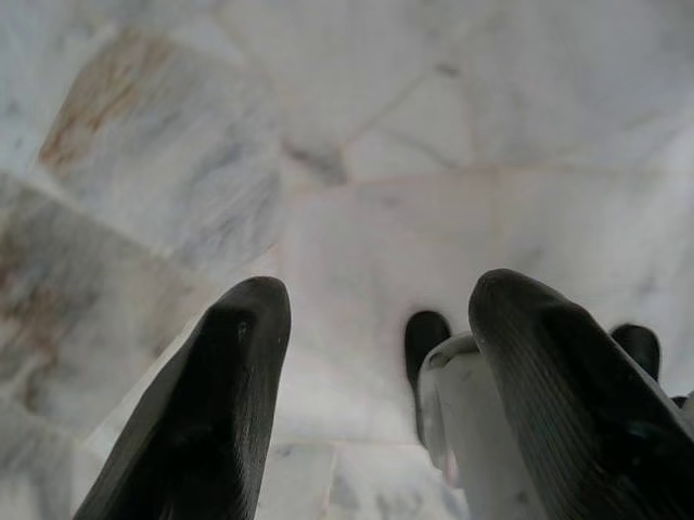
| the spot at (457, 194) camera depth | 66 cm |
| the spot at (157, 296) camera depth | 70 cm |
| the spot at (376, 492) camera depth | 66 cm |
